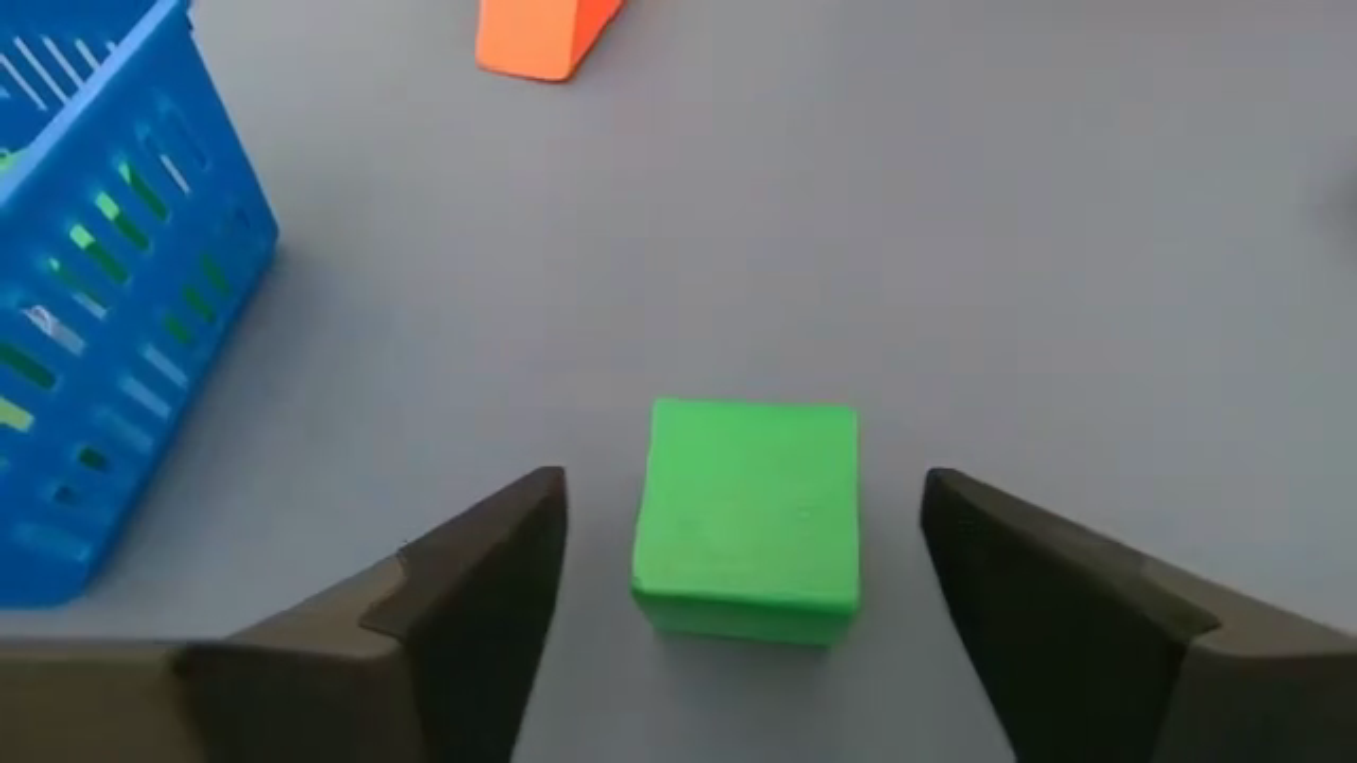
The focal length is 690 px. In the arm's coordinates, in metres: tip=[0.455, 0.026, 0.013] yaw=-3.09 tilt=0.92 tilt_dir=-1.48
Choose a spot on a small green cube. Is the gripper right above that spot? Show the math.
Small green cube: pixel (747, 516)
Going straight down, the gripper lands at: (747, 508)
Error right in the image ≈ 0.000 m
Error up in the image ≈ -0.006 m
Image right, in the arm's axes = (cos(yaw), sin(yaw)) = (cos(-3.09), sin(-3.09)) = (-0.999, -0.052)
Image up, in the arm's axes = (-sin(yaw), cos(yaw)) = (0.052, -0.999)
Move = error right · image right + error up · image up = 0.000 · (-0.999, -0.052) + (-0.006) · (0.052, -0.999) = (0.000, 0.006) m
New position = tip + move = (0.455, 0.026) + (0.000, 0.006) = (0.455, 0.032) m
Distance to move = √(0.000² + 0.006²) = 0.006 m
Lined up (within 0.02 m)? 0.006 < 0.02, so yes
